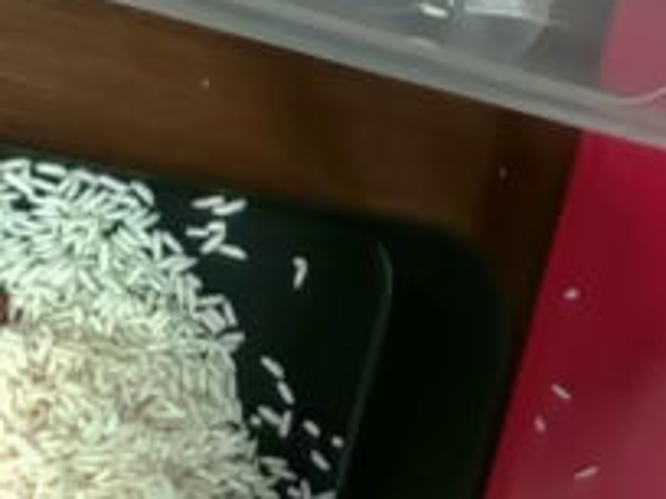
Estimate the distance between the camera and the surface at (383, 288). Round it.
10 in
Please tell me the depth of the surface at (210, 125) as seen from the camera. Round it.
9 in
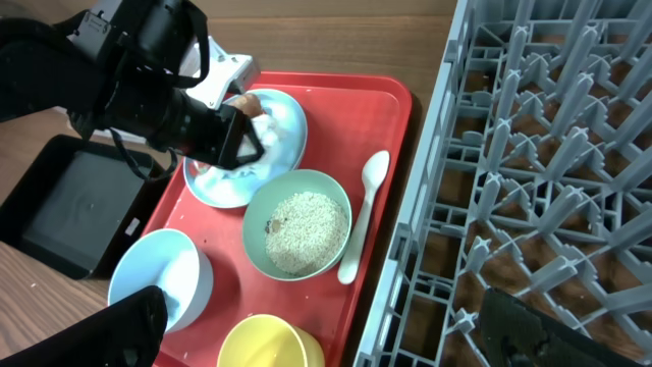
Estimate the distance between the camera and the rack at (530, 153). Round it.
13 in
Please tell me the depth of the surface at (40, 219) as seen from the camera. Round it.
21 in
